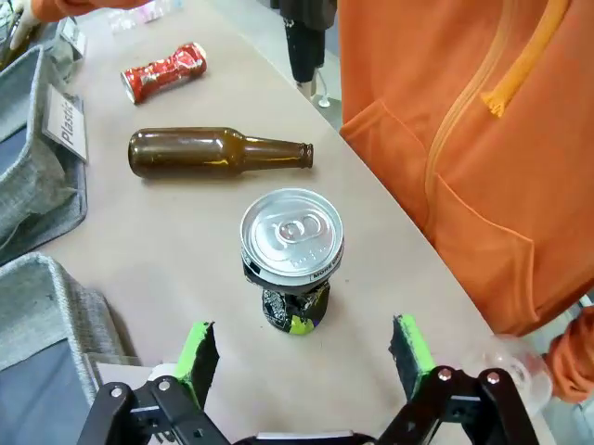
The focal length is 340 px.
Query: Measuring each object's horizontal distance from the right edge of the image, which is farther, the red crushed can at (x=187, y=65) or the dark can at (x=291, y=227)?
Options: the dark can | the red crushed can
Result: the red crushed can
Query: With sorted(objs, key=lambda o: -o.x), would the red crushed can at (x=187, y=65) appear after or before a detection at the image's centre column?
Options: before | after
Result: after
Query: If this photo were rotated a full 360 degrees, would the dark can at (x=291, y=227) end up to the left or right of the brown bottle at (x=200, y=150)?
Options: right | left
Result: right
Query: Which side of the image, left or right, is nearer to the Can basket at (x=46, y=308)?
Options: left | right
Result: left
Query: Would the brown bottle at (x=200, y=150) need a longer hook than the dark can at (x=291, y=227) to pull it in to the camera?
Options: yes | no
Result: yes
